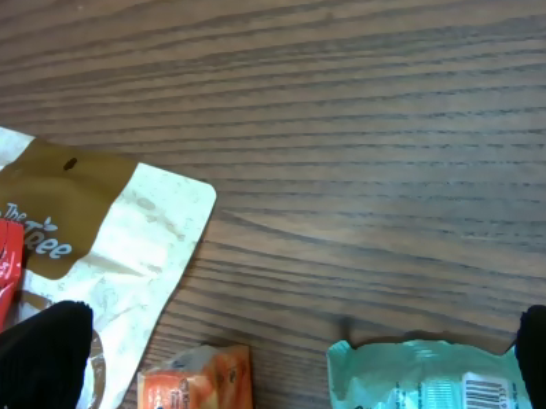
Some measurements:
1. For someone being photographed and looking back at this camera, is the teal packet seen at (413, 376) on their left or right?
left
2. For the shortest reach from an image edge to the teal packet seen at (413, 376), should the arm enter from the right or left edge?
right
